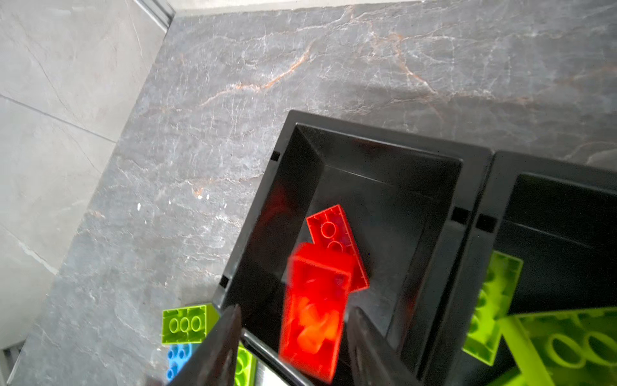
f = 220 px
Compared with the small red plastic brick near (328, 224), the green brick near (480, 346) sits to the right in the photo.
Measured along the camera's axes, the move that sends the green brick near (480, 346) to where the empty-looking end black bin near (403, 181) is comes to 0.032 metres to the left, 0.097 metres up and 0.032 metres forward.
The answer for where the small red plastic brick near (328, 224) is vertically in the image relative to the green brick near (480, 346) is up.
